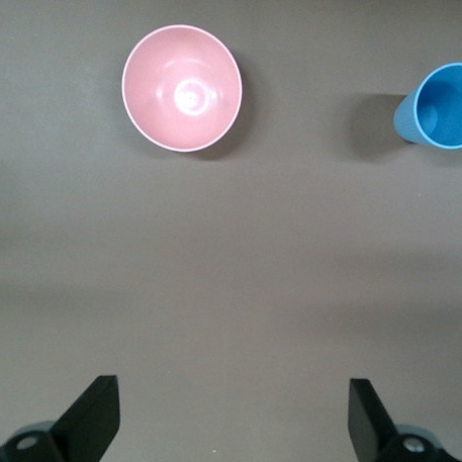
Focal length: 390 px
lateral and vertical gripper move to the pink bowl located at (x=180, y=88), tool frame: 8.7 centimeters left / 21.2 centimeters up
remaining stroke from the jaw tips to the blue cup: 31.8 centimeters
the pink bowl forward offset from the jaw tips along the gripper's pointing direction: 34.0 centimeters
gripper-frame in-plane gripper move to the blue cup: 23.3 centimeters right / 18.8 centimeters up
